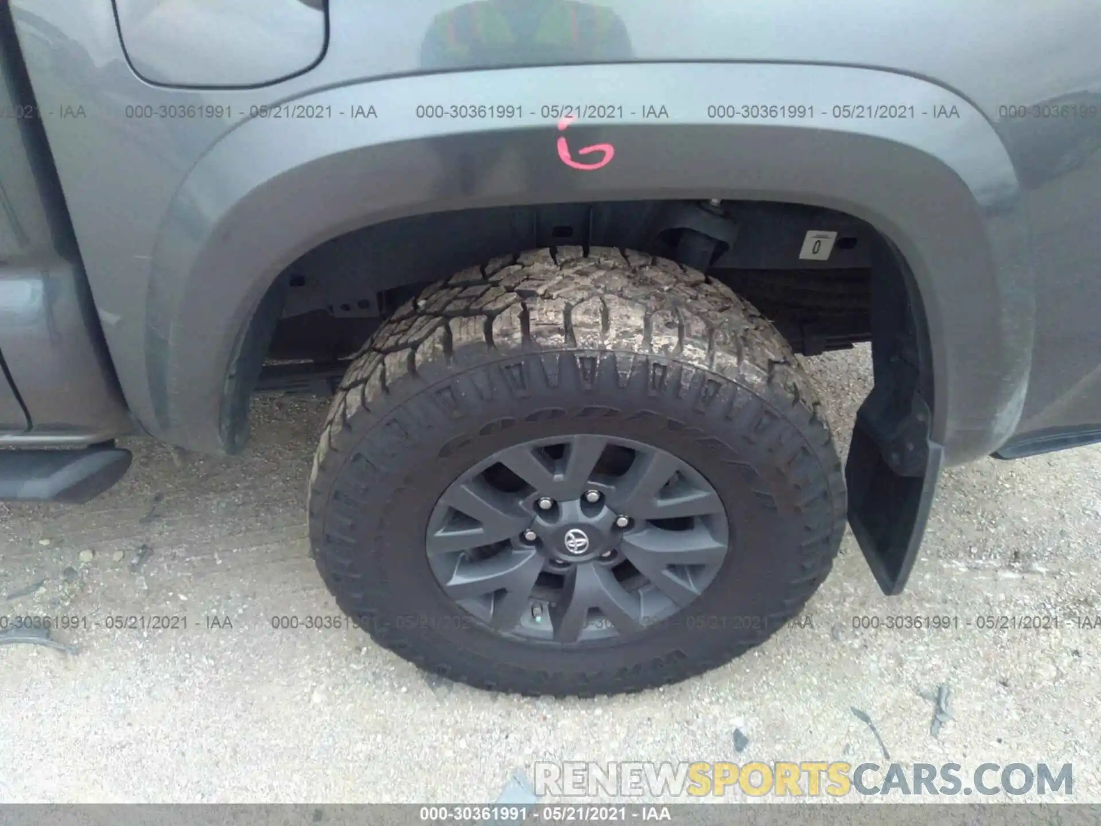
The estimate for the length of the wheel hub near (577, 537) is 44 centimetres.
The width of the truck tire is 74 centimetres.
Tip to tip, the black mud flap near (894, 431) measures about 49 centimetres.
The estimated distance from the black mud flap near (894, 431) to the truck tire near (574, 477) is 47 centimetres.
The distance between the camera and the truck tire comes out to 157 centimetres.
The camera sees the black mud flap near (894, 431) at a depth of 163 centimetres.
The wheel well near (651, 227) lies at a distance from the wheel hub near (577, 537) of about 46 centimetres.
